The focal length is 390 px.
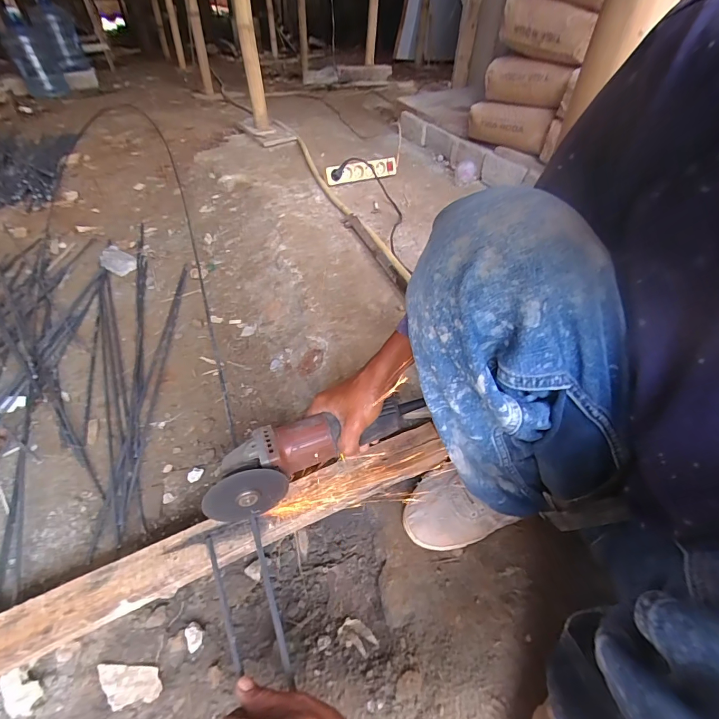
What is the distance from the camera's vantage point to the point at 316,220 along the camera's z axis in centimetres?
113.1

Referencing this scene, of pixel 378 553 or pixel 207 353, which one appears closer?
pixel 378 553

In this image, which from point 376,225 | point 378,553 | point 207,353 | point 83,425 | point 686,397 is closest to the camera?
point 686,397

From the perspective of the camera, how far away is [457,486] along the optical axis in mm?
529

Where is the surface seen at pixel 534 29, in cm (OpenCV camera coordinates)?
(47.8, -90.2, 105.9)

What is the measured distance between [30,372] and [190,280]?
1.335 feet

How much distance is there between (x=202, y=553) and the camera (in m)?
0.483

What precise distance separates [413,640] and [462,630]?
0.060 metres

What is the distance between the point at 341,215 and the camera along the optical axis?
1161mm

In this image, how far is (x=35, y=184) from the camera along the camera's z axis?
1.394m

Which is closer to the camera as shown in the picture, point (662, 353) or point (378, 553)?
point (662, 353)

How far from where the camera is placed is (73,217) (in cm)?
130.7

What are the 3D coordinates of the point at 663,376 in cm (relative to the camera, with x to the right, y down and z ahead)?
(19.5, 1.1, 24.9)

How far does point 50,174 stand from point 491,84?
5.238 feet

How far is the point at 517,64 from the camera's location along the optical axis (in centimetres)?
112.8

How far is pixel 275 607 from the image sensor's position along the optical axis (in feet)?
1.664

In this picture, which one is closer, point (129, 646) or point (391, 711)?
point (391, 711)

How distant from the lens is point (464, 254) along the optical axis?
0.242 metres

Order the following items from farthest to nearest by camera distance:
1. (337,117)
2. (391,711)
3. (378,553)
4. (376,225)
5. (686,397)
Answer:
(337,117)
(376,225)
(378,553)
(391,711)
(686,397)

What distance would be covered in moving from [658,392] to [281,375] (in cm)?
64.5

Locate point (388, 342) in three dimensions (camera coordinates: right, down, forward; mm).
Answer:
(38, -21, 499)

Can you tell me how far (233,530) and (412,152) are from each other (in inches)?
60.25

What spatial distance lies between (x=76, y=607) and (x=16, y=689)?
0.101 meters
